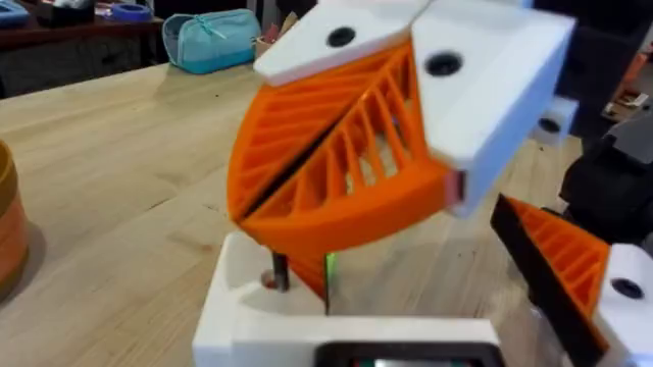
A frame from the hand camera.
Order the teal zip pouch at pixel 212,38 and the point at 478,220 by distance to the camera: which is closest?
point at 478,220
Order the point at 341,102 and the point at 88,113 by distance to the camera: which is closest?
point at 341,102
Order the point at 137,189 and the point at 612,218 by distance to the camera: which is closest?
point at 612,218
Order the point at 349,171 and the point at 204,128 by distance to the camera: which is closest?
point at 349,171
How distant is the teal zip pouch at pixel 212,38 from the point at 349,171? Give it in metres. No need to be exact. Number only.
0.67
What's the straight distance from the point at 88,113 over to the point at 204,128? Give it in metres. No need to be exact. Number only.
0.16
